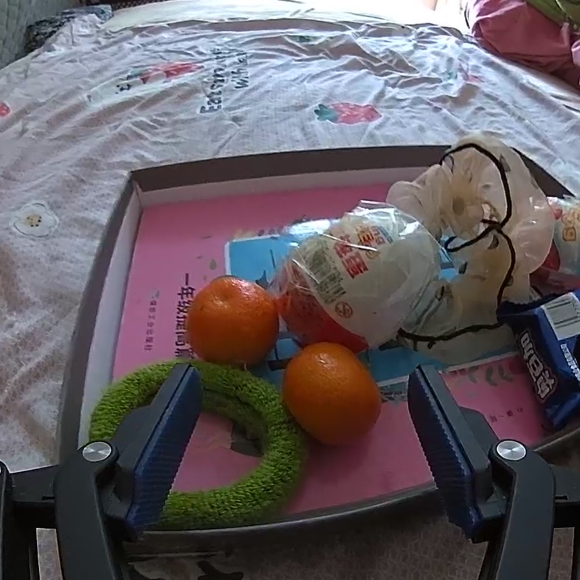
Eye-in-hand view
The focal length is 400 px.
### The tray near 101,276 is the target. Which way does the wrapped egg-shaped snack have to move in the image to reach it, right or left?
Left

### Is the measured width of the wrapped egg-shaped snack below 4 in?
Yes

